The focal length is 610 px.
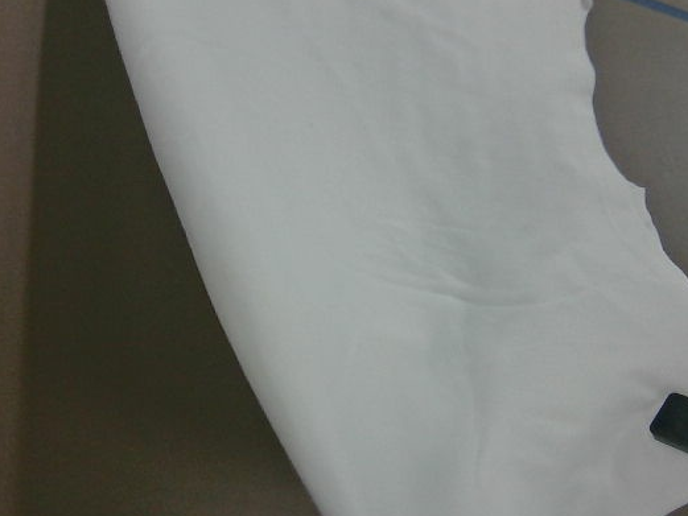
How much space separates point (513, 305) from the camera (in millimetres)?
327

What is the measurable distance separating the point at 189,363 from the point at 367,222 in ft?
0.347

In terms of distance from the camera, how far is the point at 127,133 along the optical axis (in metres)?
0.253

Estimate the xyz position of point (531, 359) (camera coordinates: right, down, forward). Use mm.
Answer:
(96, 52, 318)

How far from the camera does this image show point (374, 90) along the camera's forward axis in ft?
1.043

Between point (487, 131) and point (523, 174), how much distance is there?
3.4cm

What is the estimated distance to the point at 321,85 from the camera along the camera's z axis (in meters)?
0.301

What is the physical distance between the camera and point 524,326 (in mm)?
325

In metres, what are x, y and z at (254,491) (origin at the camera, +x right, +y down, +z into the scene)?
(-0.037, 0.095, 0.250)

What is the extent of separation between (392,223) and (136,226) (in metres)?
0.121

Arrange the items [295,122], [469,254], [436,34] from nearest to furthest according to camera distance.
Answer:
[295,122]
[469,254]
[436,34]

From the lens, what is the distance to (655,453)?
0.328 m

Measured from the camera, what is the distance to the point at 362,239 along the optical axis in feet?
0.949

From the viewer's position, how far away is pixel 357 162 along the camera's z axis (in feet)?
0.984

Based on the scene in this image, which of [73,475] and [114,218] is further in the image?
[114,218]

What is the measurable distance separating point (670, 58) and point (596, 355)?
0.976 ft

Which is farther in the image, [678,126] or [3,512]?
[678,126]

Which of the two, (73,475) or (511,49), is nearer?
(73,475)

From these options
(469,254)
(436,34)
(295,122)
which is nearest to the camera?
(295,122)

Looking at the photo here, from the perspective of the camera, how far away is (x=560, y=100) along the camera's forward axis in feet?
1.309

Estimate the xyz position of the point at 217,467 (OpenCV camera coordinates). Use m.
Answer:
(-0.050, 0.084, 0.244)

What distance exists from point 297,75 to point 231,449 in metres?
0.173

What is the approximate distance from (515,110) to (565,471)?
0.677 ft
